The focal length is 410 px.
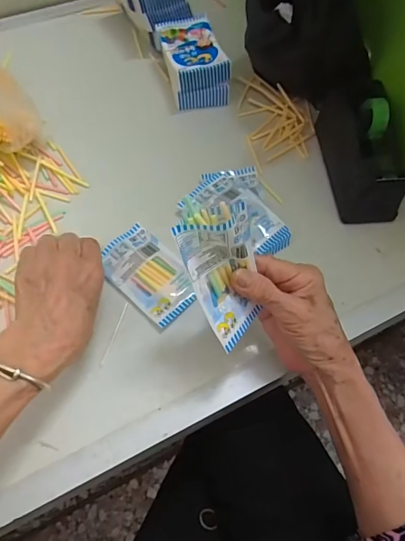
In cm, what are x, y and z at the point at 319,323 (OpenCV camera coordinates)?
(8.9, 4.0, 31.5)

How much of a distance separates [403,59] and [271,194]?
192 mm

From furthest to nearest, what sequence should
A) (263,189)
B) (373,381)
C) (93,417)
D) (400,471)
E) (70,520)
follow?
(373,381), (70,520), (263,189), (93,417), (400,471)

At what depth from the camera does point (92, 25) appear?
61.2 cm

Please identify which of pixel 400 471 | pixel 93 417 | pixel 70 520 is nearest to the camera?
pixel 400 471

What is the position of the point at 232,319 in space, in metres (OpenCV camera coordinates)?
(0.023, 0.037, 0.316)

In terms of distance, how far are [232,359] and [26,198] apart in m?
0.282

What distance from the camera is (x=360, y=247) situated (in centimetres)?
44.4

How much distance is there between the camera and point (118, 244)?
425 mm

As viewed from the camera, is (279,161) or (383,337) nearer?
(279,161)

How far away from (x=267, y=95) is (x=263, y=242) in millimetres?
228

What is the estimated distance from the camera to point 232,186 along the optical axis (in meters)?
0.456

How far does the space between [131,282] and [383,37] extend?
14.88 inches

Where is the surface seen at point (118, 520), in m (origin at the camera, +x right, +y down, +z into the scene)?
(-0.175, 0.522, 0.863)

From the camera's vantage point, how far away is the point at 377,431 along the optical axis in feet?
1.046

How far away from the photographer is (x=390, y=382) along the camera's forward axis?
1024mm

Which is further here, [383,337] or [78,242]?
[383,337]

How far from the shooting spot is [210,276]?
305mm

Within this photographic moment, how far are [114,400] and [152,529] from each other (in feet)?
0.622

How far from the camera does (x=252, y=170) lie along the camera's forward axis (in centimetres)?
47.6

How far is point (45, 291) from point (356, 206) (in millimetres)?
313

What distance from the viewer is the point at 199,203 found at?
1.468 feet

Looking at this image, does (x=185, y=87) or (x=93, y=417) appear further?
(x=185, y=87)
